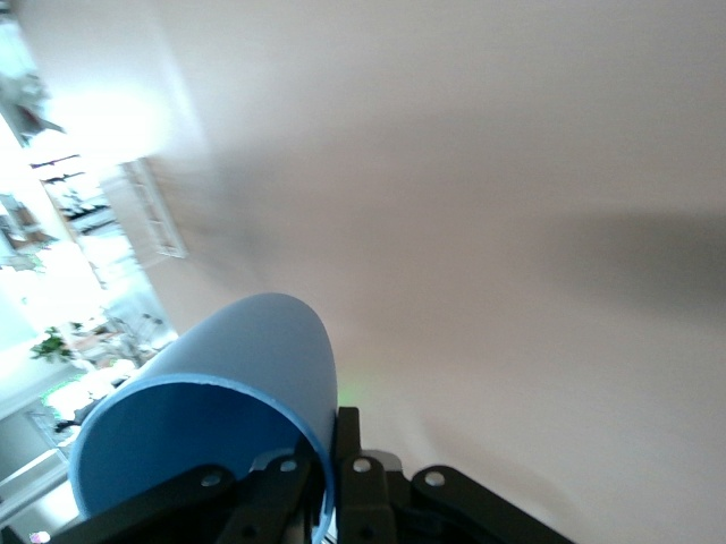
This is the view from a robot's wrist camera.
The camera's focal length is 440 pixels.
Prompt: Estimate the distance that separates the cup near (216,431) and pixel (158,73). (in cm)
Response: roughly 67.5 centimetres

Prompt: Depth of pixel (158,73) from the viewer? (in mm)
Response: roughly 681 millimetres

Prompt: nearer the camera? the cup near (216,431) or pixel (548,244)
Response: the cup near (216,431)

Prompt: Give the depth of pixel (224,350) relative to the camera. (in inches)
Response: roughly 5.1 inches

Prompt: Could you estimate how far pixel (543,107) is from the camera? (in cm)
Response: roughly 30.4 centimetres

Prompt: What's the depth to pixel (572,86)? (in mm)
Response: roughly 285 millimetres

